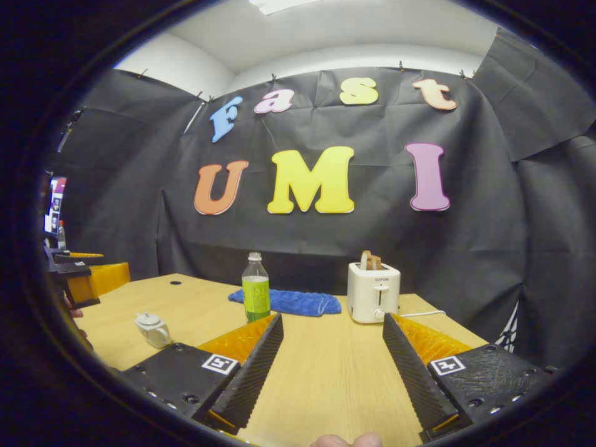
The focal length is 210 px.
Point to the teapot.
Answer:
[151, 328]

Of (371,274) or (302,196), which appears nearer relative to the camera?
(371,274)

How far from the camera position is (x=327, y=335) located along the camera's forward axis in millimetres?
411

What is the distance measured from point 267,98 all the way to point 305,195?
2.676 ft

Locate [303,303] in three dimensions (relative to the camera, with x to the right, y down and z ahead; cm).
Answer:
(0.9, 29.2, 60.5)

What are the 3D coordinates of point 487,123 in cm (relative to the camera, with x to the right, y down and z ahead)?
(82.3, -55.3, 48.7)

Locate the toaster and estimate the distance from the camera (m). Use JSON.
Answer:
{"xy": [374, 291], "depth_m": 0.444}

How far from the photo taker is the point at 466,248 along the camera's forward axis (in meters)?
0.523

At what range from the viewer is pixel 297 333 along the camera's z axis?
425 mm

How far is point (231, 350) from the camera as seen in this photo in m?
0.087

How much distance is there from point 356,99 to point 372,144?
0.355 m

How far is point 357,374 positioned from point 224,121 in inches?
58.37

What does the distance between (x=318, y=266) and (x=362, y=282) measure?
0.281 meters

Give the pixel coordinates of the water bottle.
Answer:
(255,287)

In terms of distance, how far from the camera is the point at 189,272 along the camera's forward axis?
0.961m

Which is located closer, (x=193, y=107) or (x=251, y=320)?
(x=251, y=320)

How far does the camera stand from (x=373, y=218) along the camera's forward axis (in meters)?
0.674

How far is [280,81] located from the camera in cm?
103.0

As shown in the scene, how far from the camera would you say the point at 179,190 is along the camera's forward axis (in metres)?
1.092

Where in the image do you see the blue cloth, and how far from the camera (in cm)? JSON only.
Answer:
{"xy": [294, 302], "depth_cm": 61.4}

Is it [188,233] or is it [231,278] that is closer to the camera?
[231,278]
